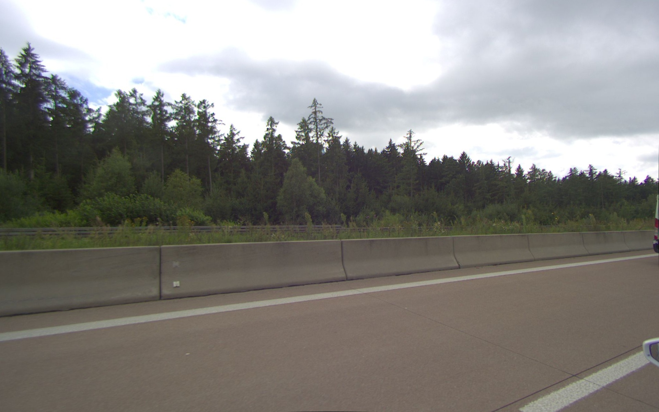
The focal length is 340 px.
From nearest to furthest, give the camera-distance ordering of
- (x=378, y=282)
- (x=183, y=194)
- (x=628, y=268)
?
(x=378, y=282) → (x=628, y=268) → (x=183, y=194)

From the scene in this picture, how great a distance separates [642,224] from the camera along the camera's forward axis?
28.9 feet

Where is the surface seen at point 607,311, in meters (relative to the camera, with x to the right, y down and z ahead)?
(4.21, 1.51, 5.17)

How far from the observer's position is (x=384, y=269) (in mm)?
7673

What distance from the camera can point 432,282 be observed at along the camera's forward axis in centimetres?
680

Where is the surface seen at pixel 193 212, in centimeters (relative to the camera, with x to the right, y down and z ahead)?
(-1072, 25, 2605)

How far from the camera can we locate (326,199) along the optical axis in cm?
4635

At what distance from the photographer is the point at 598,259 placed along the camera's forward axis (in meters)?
10.7

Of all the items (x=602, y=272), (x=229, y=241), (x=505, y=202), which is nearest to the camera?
(x=229, y=241)

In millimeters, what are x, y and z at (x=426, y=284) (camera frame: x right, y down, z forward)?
(1888, 1456, 6763)

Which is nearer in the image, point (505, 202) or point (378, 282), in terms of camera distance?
point (378, 282)

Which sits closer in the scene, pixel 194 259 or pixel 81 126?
pixel 194 259

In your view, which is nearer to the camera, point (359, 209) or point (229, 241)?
point (229, 241)

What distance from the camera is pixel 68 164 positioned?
74.0 metres

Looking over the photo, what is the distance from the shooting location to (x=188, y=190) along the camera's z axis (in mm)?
38268

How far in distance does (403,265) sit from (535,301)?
2902 mm

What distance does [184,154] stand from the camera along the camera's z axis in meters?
71.1

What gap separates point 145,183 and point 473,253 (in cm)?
3468

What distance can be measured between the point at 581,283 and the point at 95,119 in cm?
8873

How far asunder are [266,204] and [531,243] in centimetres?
3529

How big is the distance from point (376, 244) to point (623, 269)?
6764 mm

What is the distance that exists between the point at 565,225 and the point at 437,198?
5724cm

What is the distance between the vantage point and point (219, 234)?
645cm
